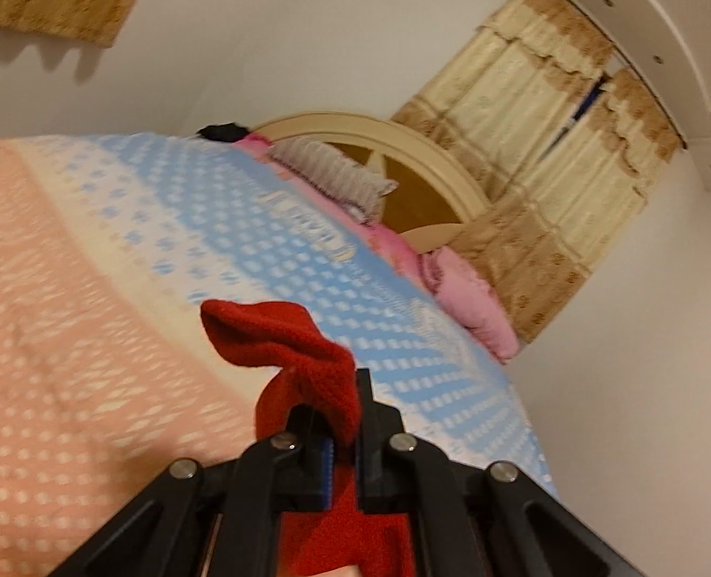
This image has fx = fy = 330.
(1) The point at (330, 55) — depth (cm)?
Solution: 155.4 cm
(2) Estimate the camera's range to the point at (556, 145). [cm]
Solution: 149.6 cm
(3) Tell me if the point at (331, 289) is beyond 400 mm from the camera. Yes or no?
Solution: yes
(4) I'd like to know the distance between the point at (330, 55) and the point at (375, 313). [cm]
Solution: 161.1 cm
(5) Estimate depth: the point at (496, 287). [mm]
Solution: 1779 mm
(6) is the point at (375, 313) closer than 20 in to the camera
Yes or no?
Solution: no
